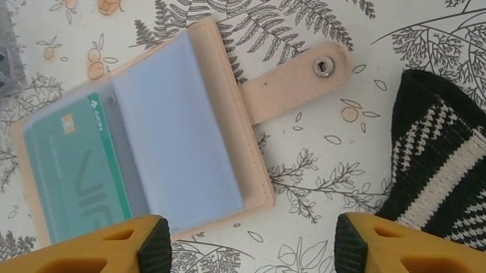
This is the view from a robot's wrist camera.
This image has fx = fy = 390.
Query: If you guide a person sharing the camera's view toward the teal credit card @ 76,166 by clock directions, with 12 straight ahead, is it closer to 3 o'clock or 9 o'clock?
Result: 9 o'clock.
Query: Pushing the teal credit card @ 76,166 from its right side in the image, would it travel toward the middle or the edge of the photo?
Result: The edge.
